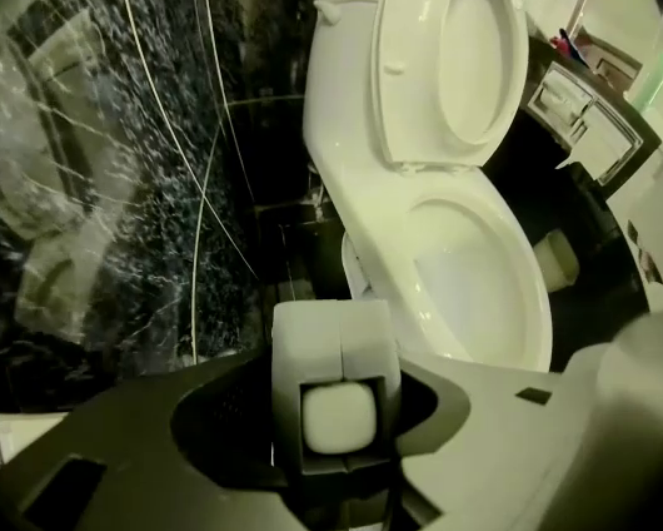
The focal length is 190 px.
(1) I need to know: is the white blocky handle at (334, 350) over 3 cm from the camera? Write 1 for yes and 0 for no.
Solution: 1
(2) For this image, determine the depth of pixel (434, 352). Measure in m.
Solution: Around 0.213 m
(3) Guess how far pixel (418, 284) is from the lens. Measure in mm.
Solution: Around 249 mm
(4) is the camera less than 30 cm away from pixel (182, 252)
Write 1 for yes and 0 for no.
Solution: 1
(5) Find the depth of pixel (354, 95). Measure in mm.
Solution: Around 229 mm
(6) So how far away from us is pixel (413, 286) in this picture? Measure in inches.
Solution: Around 9.7 in
